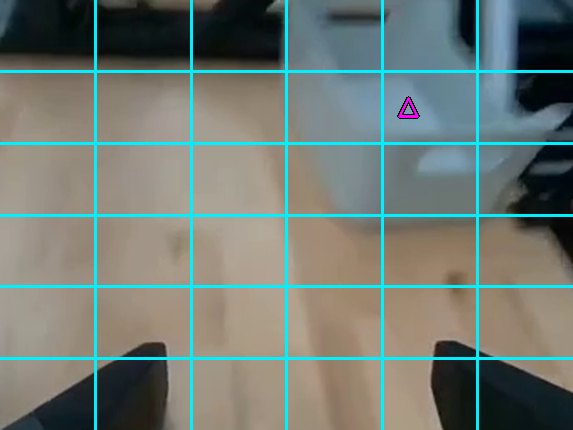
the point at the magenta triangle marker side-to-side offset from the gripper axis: Right 13.0 cm
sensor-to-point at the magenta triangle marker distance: 46.8 cm
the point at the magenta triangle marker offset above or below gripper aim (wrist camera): Up 3.4 cm
